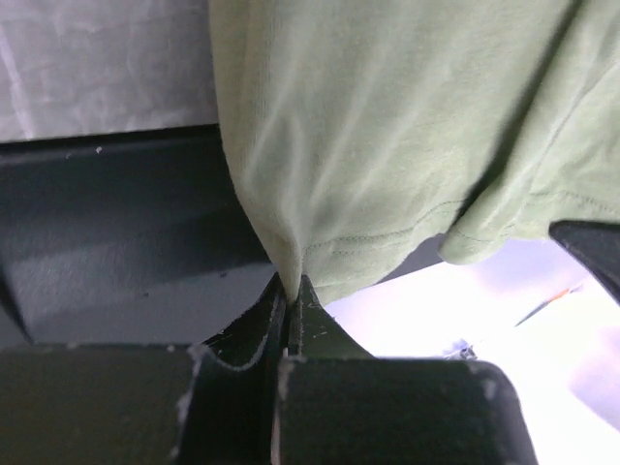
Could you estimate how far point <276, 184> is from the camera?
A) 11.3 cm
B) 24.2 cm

A

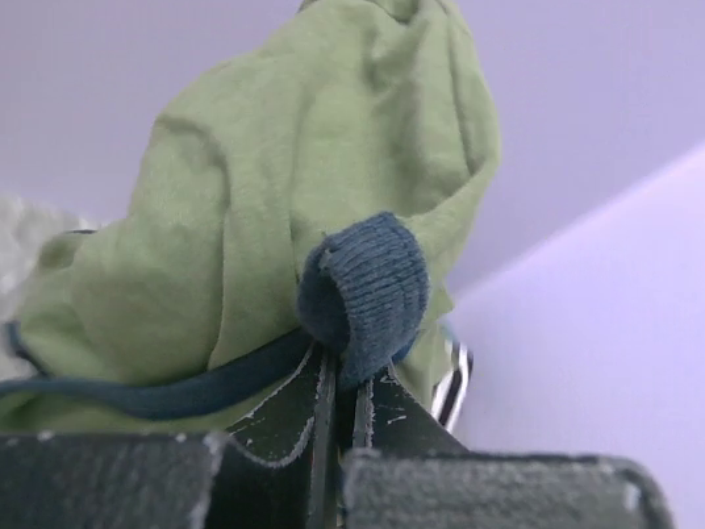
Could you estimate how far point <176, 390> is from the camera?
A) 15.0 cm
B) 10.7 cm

A

